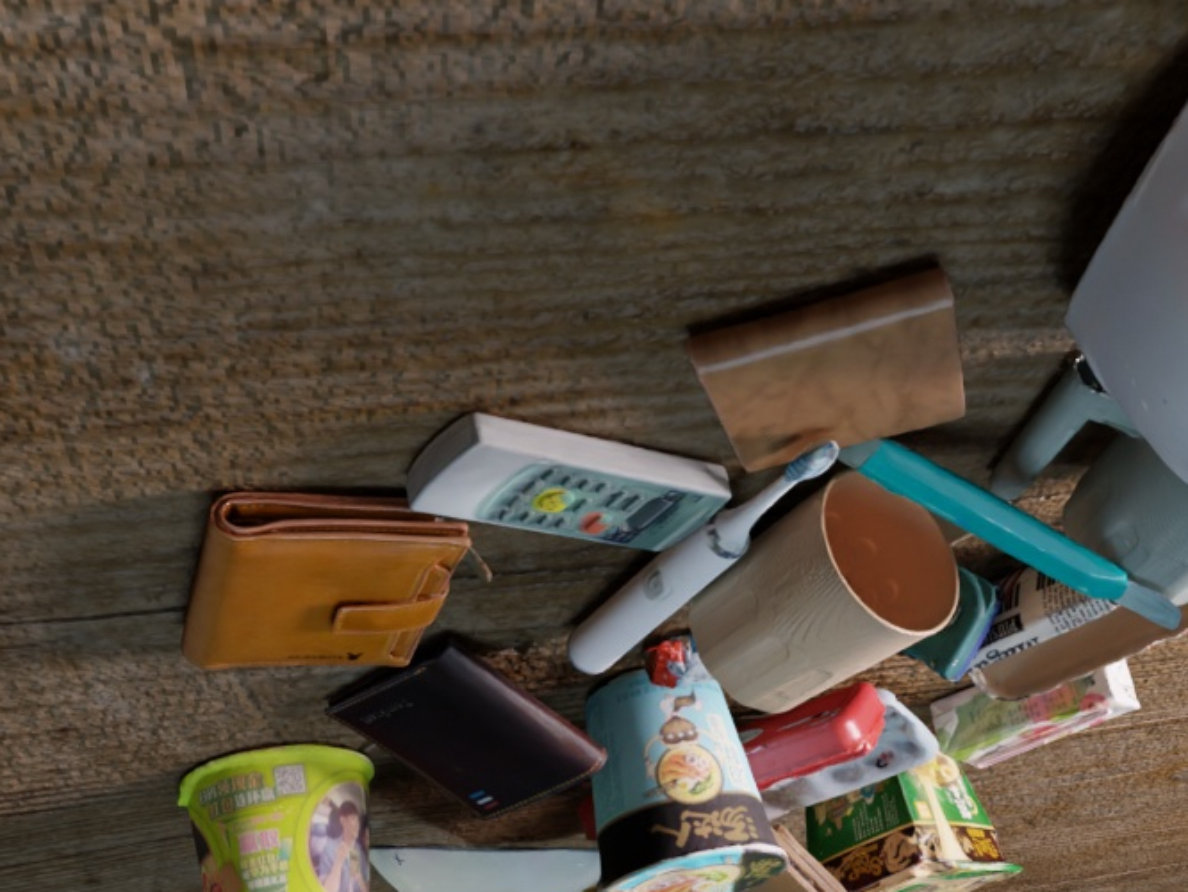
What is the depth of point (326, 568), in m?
0.702
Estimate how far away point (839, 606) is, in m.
0.742
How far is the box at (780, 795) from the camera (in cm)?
103.7
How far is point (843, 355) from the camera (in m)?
0.646
